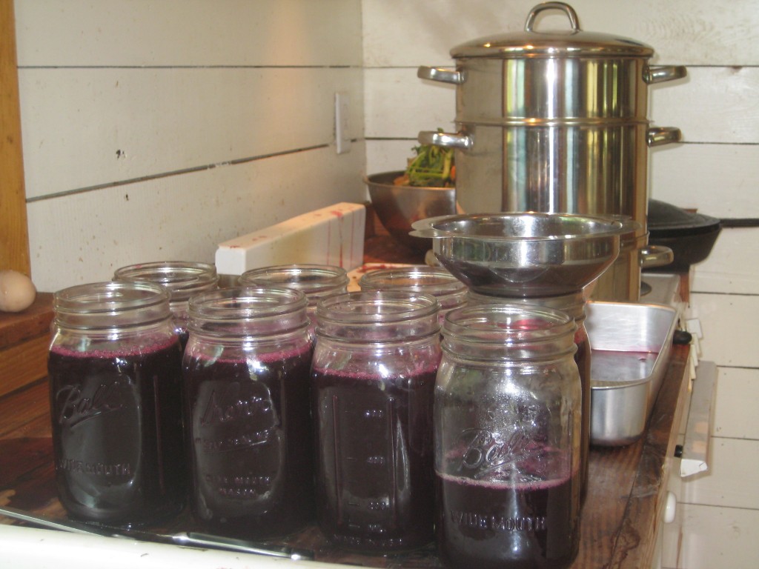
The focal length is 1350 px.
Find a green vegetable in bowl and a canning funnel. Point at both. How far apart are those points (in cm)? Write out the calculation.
Green vegetable in bowl: at (431, 167), depth ~ 166.3 cm
Canning funnel: at (525, 250), depth ~ 89.9 cm
Difference across the image ~ 12.5 cm
Depth difference = 166.3 - 89.9 = 76.4 cm
Total distance = sqrt(difference across the image**2 + depth difference**2) = sqrt(12.5**2 + 76.4**2) = 77.4 cm
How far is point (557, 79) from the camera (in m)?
1.31
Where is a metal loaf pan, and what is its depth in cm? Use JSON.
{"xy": [626, 367], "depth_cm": 121.2}
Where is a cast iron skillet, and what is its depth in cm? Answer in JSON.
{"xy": [681, 233], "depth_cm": 157.5}
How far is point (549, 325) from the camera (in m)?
0.86
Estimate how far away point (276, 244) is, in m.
1.35
